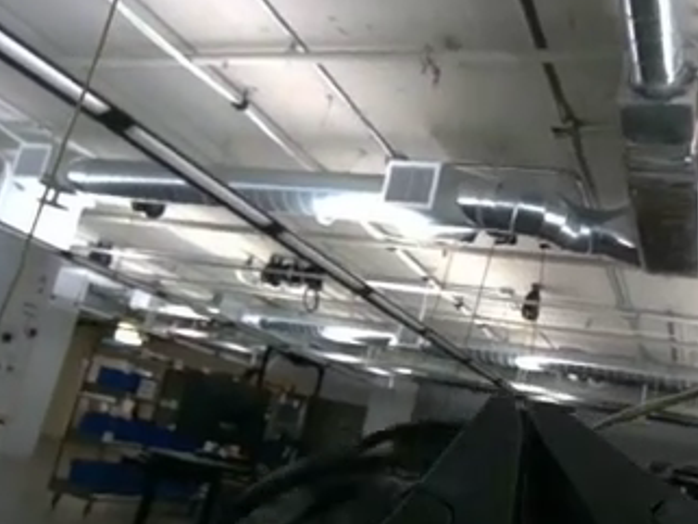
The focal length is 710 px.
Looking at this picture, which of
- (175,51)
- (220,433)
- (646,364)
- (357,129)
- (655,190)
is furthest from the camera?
(646,364)

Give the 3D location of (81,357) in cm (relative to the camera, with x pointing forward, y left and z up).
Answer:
(605.2, 212.6, -78.6)

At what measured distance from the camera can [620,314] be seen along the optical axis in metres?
5.383

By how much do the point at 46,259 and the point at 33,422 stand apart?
4.173 feet

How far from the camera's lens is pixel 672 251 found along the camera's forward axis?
3.700 meters

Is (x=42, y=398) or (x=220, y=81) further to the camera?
(x=42, y=398)

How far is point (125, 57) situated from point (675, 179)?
3.200 metres

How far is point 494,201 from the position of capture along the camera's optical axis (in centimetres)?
405.5

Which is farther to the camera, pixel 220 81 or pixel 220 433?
pixel 220 433

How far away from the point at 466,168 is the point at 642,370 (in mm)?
2614

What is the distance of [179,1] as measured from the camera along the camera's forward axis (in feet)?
12.405

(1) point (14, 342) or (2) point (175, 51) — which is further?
(1) point (14, 342)

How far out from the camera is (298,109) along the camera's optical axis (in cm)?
443.6

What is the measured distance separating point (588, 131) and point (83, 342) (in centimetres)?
442.2

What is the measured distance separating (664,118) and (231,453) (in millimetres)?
3500

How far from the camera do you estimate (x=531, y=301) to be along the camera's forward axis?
538.6 cm

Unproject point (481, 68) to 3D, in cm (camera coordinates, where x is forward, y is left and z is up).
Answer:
(349.0, -66.4, 95.6)

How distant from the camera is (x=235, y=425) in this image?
16.203 feet

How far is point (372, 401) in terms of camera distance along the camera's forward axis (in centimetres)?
566.0

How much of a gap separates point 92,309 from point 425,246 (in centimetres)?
290.5

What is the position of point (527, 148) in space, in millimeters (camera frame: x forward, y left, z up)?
(4000, -1032, 652)

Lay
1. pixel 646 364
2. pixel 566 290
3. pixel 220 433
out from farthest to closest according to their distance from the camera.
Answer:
pixel 646 364 → pixel 566 290 → pixel 220 433

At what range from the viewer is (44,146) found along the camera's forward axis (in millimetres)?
5704
